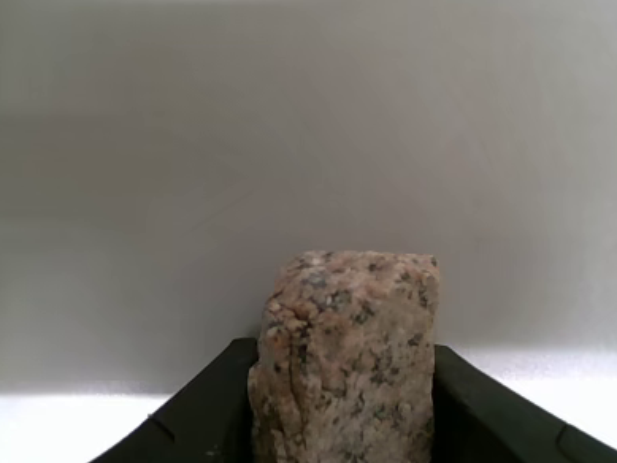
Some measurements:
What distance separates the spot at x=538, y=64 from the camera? About 111 mm from the camera.
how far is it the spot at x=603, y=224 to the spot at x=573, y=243 approx 7 mm
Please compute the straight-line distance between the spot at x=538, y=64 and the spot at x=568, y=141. My estimate is 15 mm.
